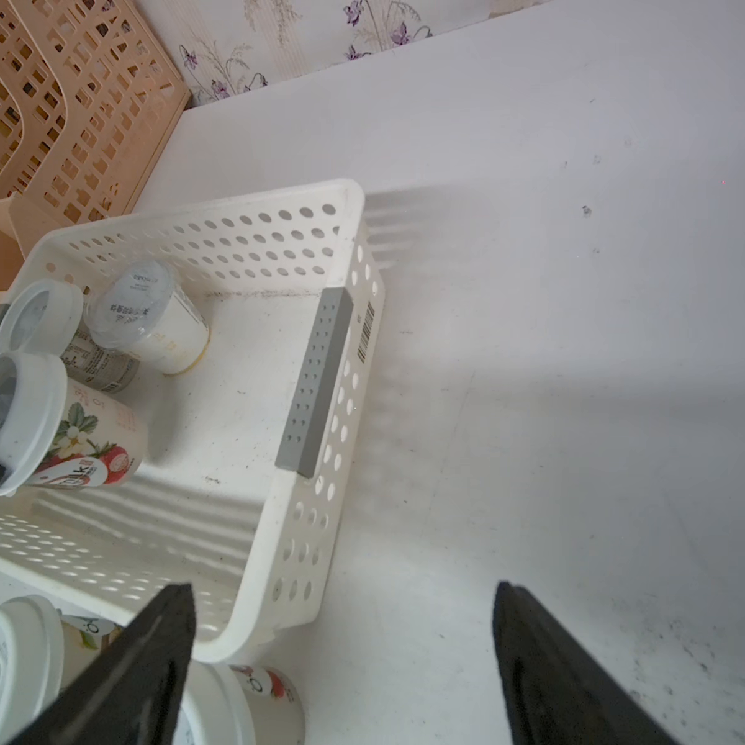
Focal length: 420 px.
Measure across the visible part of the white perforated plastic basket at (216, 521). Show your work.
Physical size ≈ 21.4 cm
Edge pixels: (97, 612), (270, 192)
Size in the image = √((270 - 97)² + (612 - 192)²) = 454 px
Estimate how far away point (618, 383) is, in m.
0.206
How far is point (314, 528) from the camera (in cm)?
19.2
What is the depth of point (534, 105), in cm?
30.5
